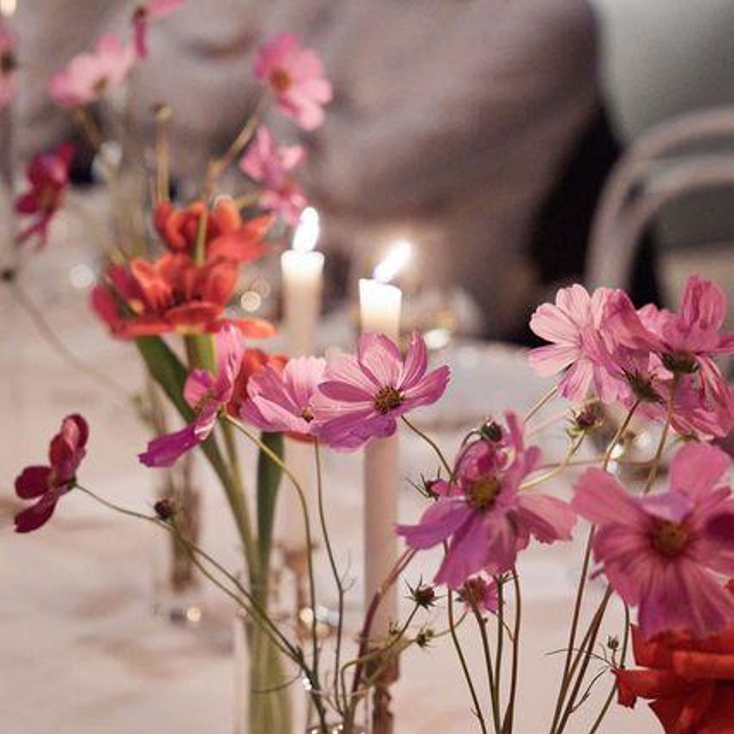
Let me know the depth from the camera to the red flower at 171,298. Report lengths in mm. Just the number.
1521
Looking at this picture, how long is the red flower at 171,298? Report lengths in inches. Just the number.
4.1
